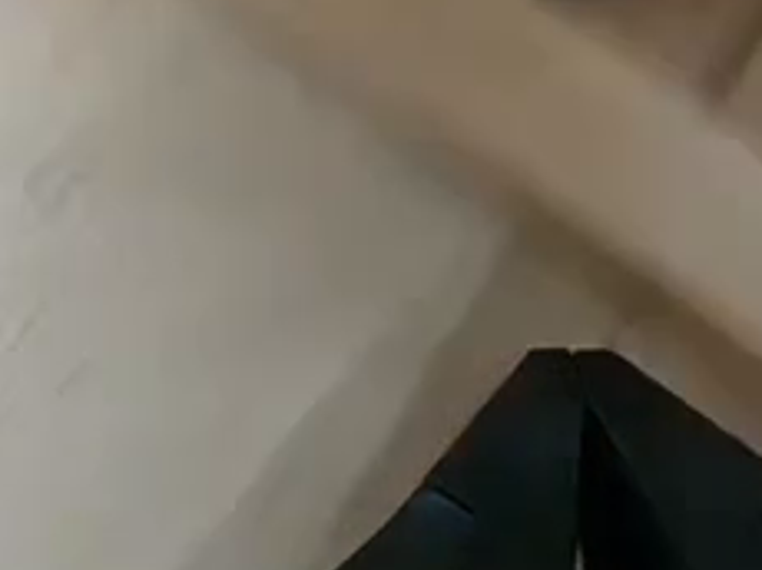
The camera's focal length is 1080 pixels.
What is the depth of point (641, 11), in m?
0.124
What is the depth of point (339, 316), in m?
0.116
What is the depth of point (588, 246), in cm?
11.9
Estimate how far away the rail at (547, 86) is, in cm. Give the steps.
Real size ≈ 2.0 cm
Endpoints: (490, 170), (586, 31)
Apparent size = √((586 - 490)² + (170 - 31)²) = 169 px
Distance from the camera = focal length · real size / apparent size = 1080 · 2.0 / 169 = 12.8 cm
